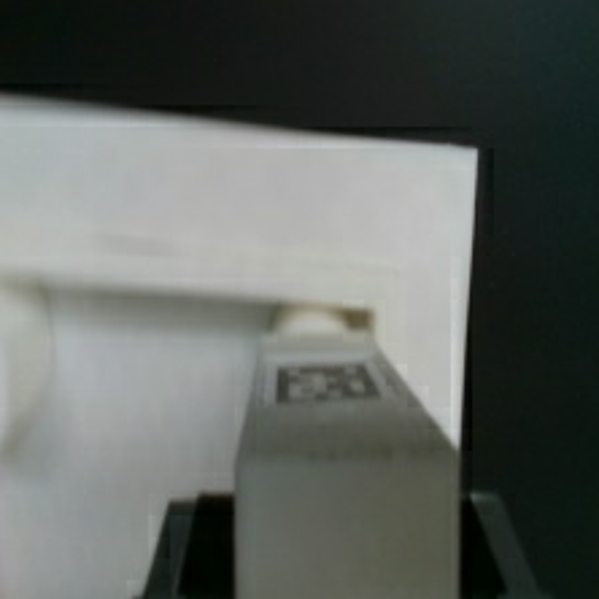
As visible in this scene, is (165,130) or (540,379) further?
(540,379)

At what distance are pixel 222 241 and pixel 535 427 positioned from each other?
11.9 cm

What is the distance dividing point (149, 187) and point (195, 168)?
0.046 feet

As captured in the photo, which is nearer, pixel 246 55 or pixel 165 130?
pixel 165 130

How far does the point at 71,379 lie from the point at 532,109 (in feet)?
0.571

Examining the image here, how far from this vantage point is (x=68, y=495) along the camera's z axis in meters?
0.169

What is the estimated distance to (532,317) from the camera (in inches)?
5.96

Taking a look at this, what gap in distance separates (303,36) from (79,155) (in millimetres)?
73

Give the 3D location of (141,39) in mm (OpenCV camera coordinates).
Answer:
(-54, -51, 148)

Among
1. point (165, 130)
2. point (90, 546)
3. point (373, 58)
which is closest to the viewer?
point (165, 130)

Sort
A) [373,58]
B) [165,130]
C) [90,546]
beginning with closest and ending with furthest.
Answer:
1. [165,130]
2. [373,58]
3. [90,546]

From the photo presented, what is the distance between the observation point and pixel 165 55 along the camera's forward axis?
0.148 metres

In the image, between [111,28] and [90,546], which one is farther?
[90,546]

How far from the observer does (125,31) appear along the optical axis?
0.485 feet

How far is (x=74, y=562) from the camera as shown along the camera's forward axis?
173 millimetres

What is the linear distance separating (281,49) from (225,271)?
5.0 centimetres

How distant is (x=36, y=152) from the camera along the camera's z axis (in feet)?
0.415

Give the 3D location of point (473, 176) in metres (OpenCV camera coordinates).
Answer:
(0.049, -0.019, 0.120)

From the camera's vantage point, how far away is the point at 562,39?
139 mm

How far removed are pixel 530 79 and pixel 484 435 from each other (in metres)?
0.072

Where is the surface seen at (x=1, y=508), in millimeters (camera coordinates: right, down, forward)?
(-119, 47, 172)

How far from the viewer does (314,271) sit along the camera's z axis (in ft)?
0.411

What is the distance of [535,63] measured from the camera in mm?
141
